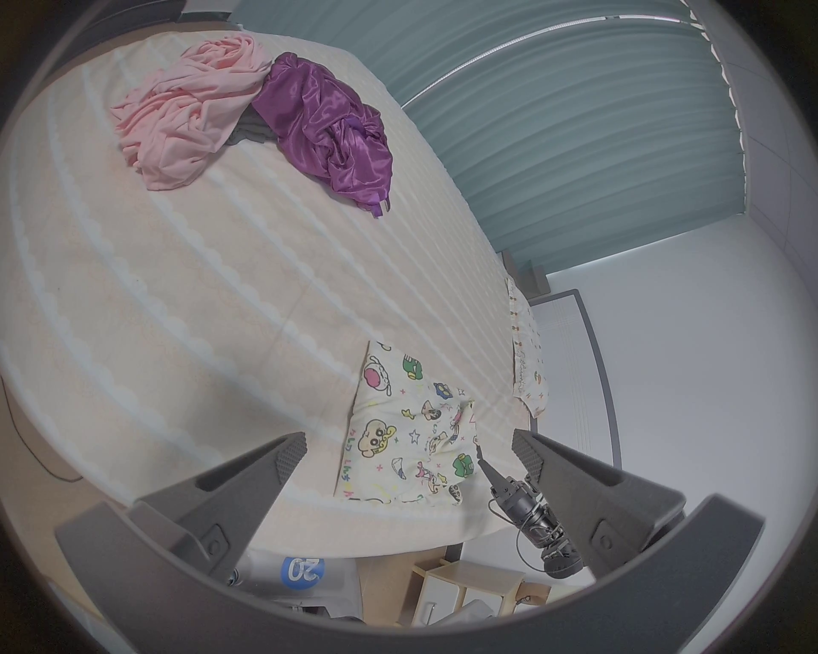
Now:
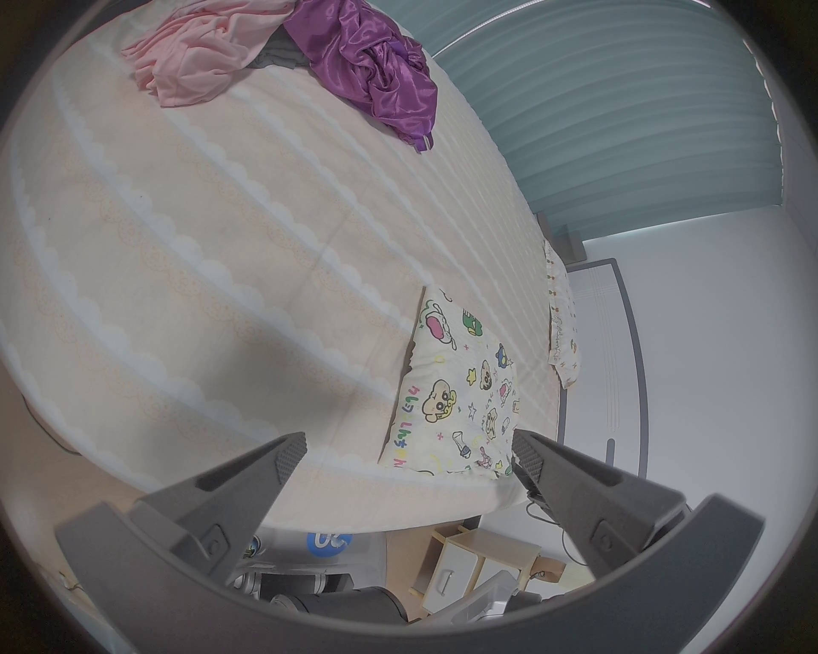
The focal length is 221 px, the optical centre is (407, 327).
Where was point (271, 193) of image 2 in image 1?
[241, 276]
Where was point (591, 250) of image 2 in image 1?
[554, 282]
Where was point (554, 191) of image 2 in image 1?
[516, 230]
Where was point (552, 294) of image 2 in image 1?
[515, 329]
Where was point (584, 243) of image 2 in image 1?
[548, 276]
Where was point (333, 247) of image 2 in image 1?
[293, 320]
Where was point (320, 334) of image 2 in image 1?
[282, 393]
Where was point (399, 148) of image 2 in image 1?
[356, 216]
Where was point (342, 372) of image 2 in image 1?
[301, 423]
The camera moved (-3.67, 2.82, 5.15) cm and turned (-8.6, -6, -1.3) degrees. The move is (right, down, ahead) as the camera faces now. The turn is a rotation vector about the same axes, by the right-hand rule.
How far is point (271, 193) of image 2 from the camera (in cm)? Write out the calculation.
Same point in image 1: (241, 276)
Lens distortion: too large to triangulate
Estimated depth ≈ 15.5 cm
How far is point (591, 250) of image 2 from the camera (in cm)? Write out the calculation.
Same point in image 1: (554, 282)
Lens distortion: too large to triangulate
Estimated depth ≈ 132.0 cm
